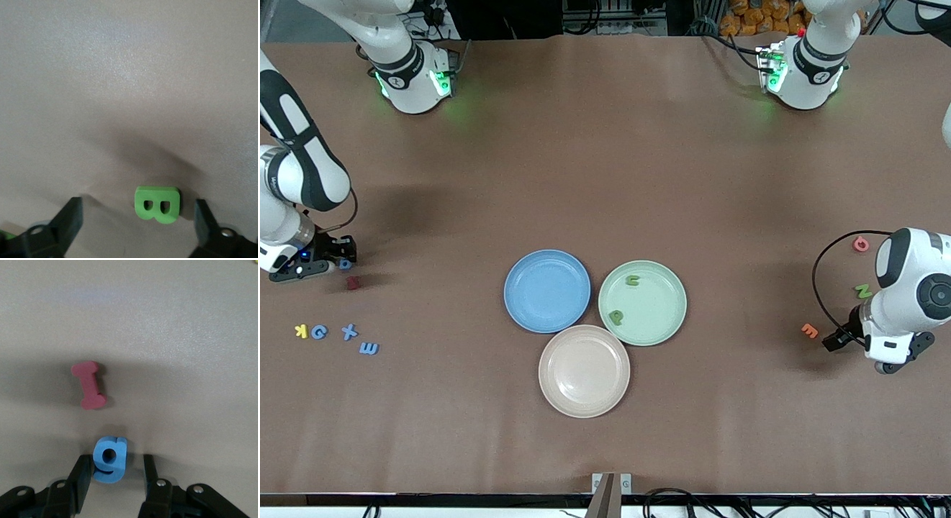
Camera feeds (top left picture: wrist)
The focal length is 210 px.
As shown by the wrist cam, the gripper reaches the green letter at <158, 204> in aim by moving up.
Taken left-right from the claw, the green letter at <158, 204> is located 1.5 cm to the right.
